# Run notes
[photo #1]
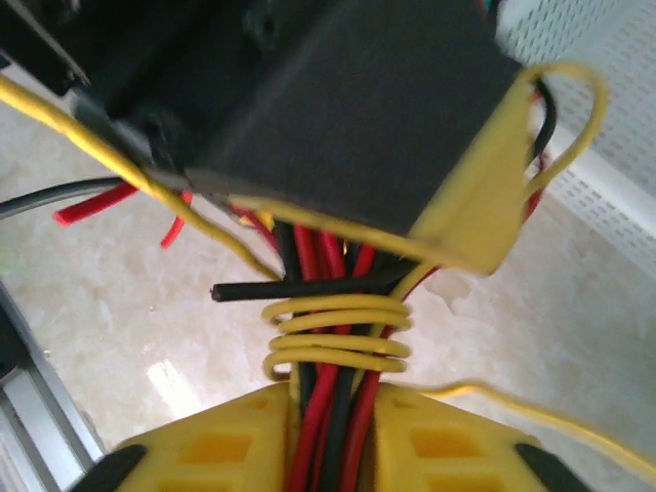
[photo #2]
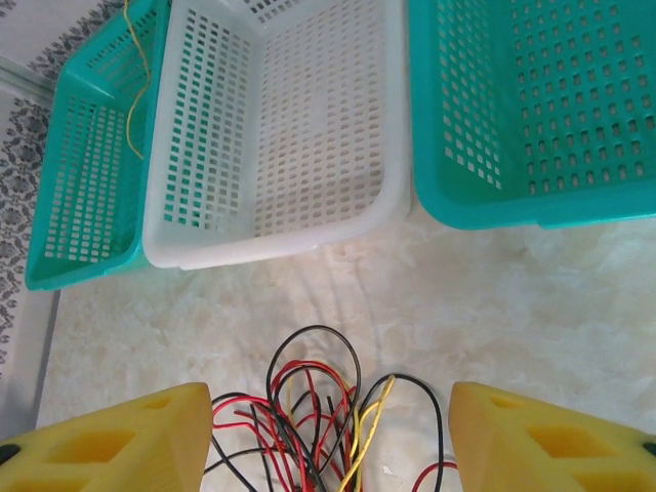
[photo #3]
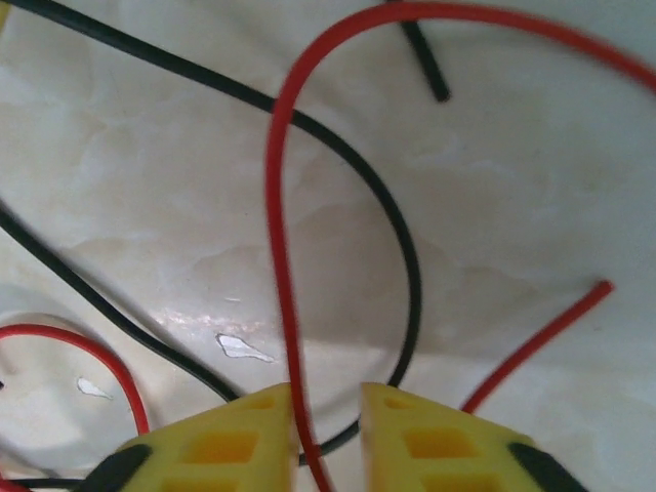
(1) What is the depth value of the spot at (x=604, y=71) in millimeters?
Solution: 84
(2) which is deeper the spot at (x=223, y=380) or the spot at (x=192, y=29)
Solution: spot at (x=223, y=380)
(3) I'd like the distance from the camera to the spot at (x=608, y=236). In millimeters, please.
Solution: 93
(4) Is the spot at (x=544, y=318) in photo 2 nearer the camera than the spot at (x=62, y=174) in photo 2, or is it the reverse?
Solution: spot at (x=544, y=318) in photo 2
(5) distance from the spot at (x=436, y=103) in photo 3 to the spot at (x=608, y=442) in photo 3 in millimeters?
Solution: 102
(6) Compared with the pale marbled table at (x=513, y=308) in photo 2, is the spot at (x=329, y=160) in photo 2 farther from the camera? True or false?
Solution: True.
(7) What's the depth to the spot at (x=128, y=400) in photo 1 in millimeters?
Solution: 309
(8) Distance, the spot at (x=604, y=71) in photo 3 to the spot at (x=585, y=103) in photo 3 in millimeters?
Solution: 7
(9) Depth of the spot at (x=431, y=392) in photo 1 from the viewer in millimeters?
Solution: 293
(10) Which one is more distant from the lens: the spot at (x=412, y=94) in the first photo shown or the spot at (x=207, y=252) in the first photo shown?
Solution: spot at (x=207, y=252) in the first photo shown
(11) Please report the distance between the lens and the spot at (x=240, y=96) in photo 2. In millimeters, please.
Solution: 456
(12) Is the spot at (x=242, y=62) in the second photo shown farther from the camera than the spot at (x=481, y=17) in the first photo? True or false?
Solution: True.
